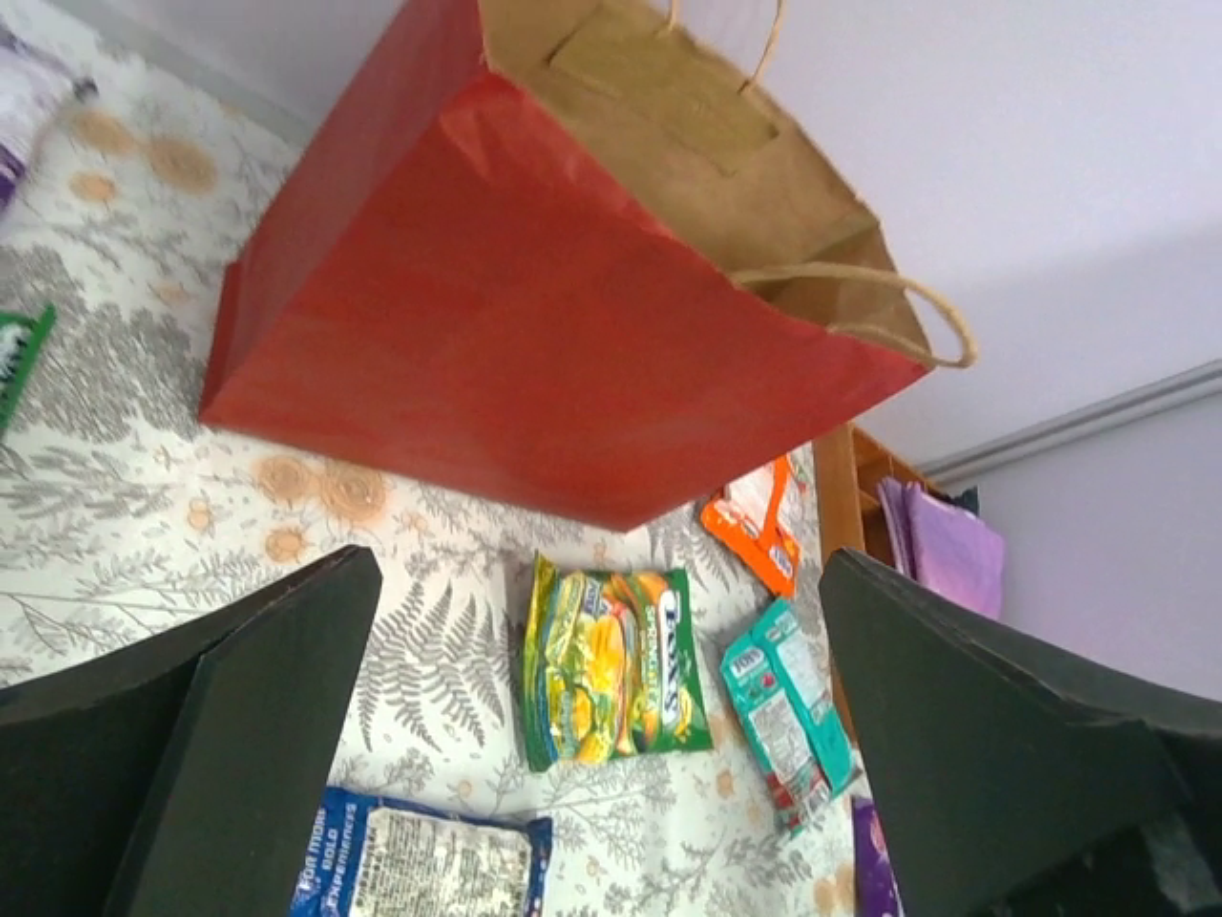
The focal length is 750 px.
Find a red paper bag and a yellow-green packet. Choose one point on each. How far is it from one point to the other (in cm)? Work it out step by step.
Red paper bag: at (518, 308), depth ~ 31.0 cm
Yellow-green packet: at (608, 660), depth ~ 49.4 cm
Gap across the image ~ 19.7 cm
Depth gap = 49.4 - 31.0 = 18.4 cm
Total distance = sqrt(gap across the image**2 + depth gap**2) = sqrt(19.7**2 + 18.4**2) = 27.0 cm
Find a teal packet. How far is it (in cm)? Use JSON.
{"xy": [787, 709], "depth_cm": 62.1}
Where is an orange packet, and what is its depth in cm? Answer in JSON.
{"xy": [758, 526], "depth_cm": 68.5}
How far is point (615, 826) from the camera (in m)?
0.492
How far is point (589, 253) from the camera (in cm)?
28.0
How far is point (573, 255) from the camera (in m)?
0.282
